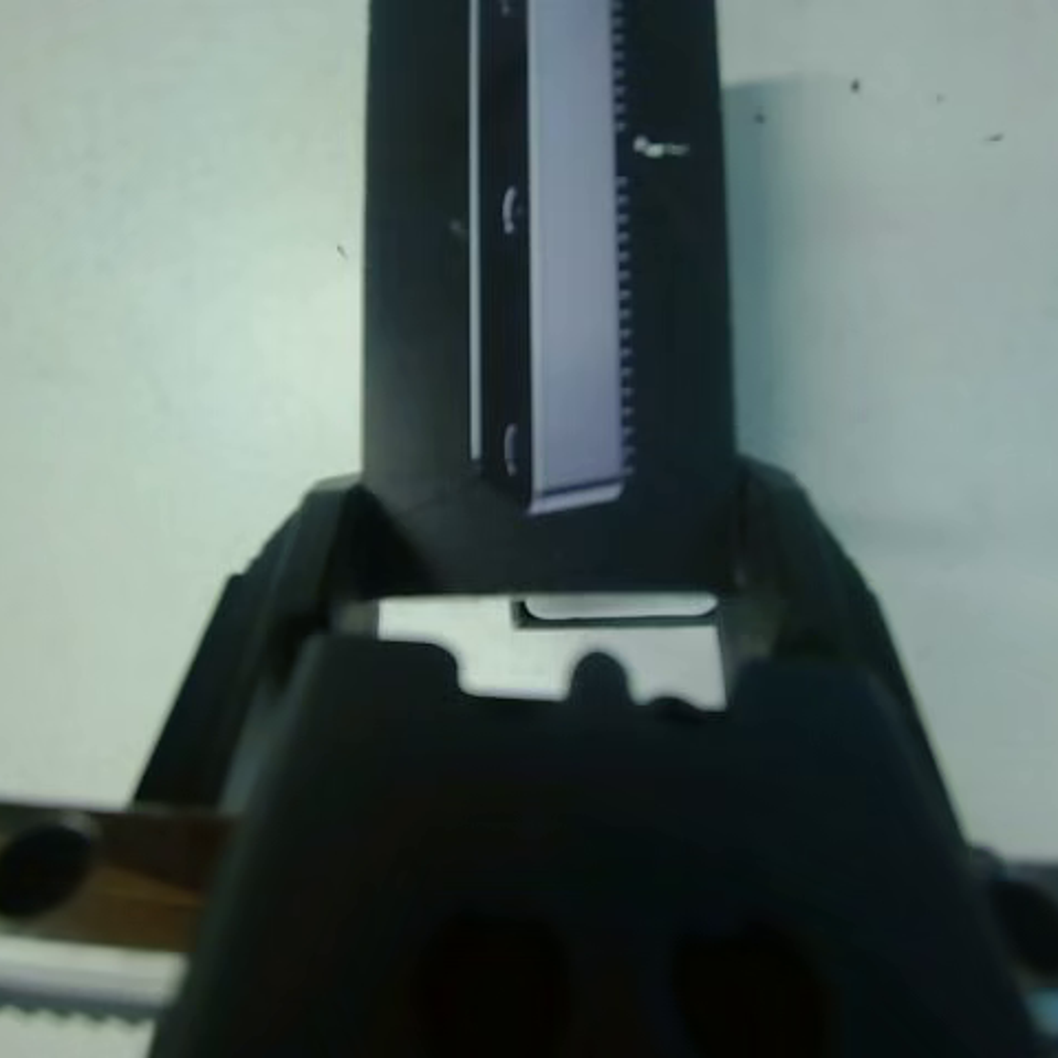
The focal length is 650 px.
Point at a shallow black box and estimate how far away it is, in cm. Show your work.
Location: (552, 424)
Opposite edges: (366, 296), (728, 296)
Span in the image = 728 - 366 = 362 px
Actual span ≈ 5.7 cm
Distance from the camera = focal length × actual span / span in the image = 650 × 5.7 / 362 = 10.2 cm
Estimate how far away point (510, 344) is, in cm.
10.1
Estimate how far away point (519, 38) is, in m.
0.101
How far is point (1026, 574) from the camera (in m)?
0.147
